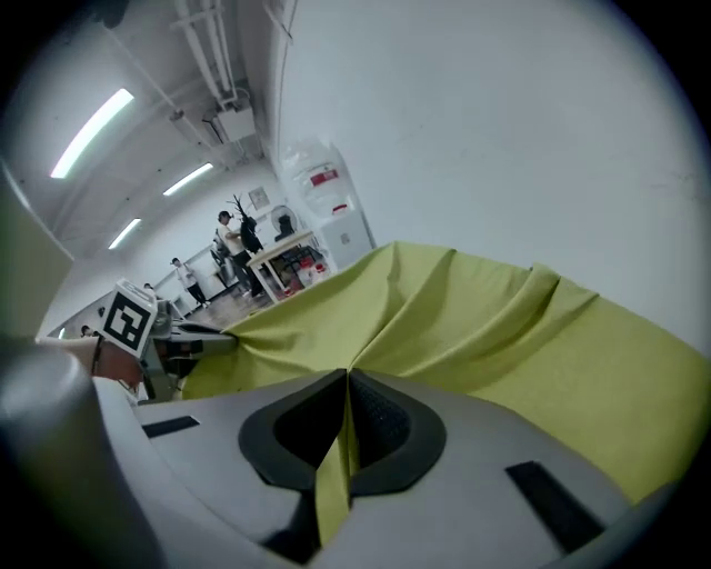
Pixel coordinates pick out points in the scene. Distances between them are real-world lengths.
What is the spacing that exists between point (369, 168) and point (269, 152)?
3.781 meters

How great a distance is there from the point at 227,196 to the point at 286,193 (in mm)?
1606

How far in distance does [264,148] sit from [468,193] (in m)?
4.585

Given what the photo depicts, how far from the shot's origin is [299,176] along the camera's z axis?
34.20 inches

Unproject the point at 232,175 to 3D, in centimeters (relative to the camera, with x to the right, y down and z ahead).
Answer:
(-315.0, -281.0, 328.0)

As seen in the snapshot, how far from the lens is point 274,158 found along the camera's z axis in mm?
2734

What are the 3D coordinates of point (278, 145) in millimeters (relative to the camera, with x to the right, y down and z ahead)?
(-1195, -2160, 2018)

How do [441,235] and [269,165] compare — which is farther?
[269,165]

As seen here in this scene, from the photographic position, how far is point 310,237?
5.788ft

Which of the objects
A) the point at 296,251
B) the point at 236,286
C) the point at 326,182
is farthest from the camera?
the point at 236,286

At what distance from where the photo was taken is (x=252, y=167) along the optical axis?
135.44 inches

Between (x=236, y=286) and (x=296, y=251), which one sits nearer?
(x=296, y=251)

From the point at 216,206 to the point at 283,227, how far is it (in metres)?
2.248

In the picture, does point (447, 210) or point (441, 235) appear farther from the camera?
point (441, 235)

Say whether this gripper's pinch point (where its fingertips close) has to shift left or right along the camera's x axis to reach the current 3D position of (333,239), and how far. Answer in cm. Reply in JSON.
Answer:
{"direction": "left", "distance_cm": 12.2}

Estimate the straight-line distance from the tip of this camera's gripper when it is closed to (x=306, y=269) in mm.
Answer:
1542

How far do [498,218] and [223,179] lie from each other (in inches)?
210.37

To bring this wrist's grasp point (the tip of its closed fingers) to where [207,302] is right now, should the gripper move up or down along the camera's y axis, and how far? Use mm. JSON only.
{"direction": "down", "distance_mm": 470}

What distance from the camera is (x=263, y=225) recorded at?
4075 millimetres

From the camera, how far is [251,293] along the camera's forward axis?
302.5 centimetres

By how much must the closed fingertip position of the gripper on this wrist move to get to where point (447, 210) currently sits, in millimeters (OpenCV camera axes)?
(303, -292, 372)

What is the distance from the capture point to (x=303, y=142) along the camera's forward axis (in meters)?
0.793

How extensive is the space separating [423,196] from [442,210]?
9.0cm

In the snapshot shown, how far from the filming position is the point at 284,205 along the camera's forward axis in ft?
13.644

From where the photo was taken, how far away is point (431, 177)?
1.498 ft

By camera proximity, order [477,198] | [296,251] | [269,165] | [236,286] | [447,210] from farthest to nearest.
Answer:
[236,286]
[269,165]
[296,251]
[447,210]
[477,198]

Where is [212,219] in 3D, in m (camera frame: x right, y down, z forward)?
(-3.706, -1.689, 3.419)
